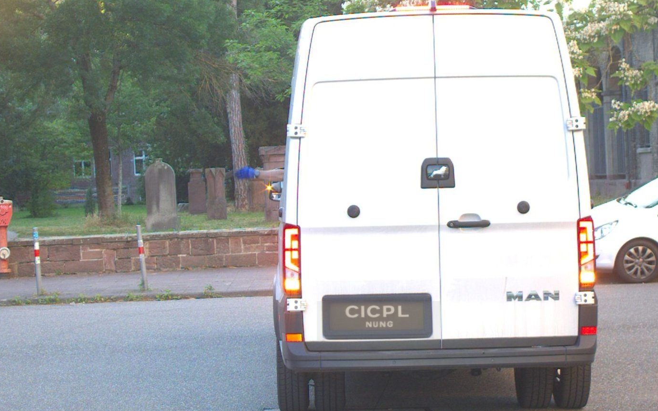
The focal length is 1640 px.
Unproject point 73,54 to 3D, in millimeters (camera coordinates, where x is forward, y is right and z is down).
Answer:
(41964, -6555, -3853)

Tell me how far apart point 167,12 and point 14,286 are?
1676 cm

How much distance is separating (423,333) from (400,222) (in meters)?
0.67

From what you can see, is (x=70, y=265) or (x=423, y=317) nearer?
(x=423, y=317)

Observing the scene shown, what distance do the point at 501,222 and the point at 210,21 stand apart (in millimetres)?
31961

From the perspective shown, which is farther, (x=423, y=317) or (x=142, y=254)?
(x=142, y=254)

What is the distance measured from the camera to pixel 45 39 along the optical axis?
1658 inches

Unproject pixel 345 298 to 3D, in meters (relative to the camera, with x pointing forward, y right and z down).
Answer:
(9.72, 0.10, 0.55)

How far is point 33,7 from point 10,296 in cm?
2012

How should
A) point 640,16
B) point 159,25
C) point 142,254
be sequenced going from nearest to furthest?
point 640,16, point 142,254, point 159,25

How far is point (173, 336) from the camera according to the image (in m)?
16.5

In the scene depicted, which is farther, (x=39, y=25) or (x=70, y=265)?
(x=39, y=25)

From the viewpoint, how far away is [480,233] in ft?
31.9

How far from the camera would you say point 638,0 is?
22.5 meters

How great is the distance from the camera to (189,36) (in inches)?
1635

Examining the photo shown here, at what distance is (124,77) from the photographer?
49427 mm

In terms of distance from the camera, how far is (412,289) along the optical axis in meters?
9.74

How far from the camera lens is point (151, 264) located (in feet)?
85.9

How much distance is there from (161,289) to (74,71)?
19419mm

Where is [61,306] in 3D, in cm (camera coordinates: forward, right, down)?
(2191, -359, 134)

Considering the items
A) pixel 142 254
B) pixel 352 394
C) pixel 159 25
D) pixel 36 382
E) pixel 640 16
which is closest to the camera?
pixel 352 394

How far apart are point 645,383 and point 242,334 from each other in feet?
17.6

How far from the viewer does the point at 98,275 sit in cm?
2568
